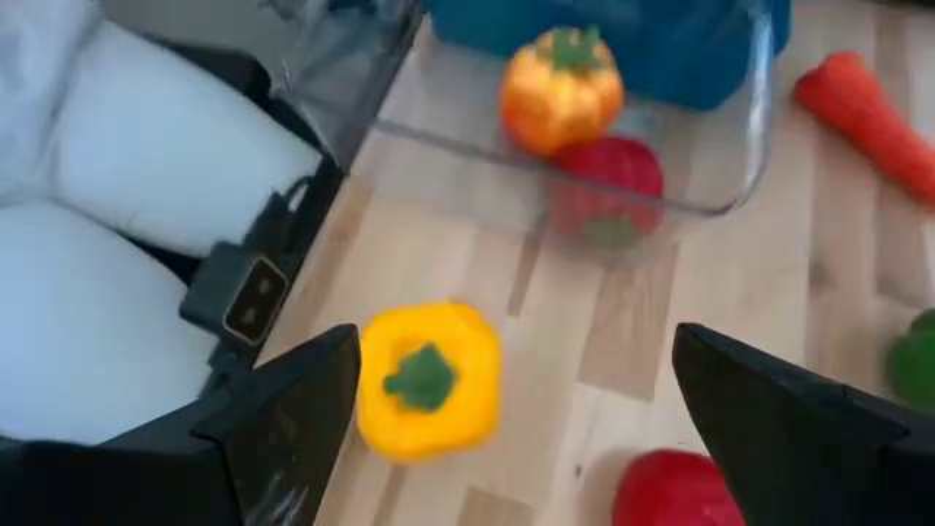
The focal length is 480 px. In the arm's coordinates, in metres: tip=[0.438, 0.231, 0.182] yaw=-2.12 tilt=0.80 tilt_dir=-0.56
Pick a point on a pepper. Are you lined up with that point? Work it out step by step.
Pepper: at (428, 376)
Going straight down, the gripper lands at: (493, 418)
Offset right in the picture ≈ -0.029 m
Offset up in the picture ≈ 0.016 m
Picture right, in the arm's axes = (cos(yaw), sin(yaw)) = (cos(-2.12), sin(-2.12)) = (-0.522, -0.853)
Picture up, in the arm's axes = (-sin(yaw), cos(yaw)) = (0.853, -0.522)
Move = offset right × picture right + offset up × picture up = -0.029 × (-0.522, -0.853) + 0.016 × (0.853, -0.522) = (0.029, 0.016) m
Target = tip + move = (0.438, 0.231) + (0.029, 0.016) = (0.467, 0.247) m
Length of the move = √(0.029² + 0.016²) = 0.033 m
Lined up (within 0.02 m)? 0.033 ≥ 0.02, so no
